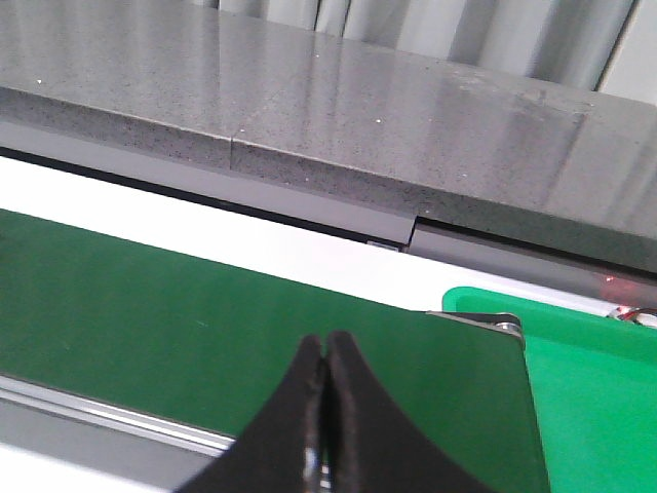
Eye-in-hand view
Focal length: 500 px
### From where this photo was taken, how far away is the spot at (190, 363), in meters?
0.330m

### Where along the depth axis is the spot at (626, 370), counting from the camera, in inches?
19.4in

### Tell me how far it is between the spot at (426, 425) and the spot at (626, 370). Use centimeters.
28.7cm

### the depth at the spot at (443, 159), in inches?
24.4in

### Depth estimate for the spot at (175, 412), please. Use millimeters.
299mm

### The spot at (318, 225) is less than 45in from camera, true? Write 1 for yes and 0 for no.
1

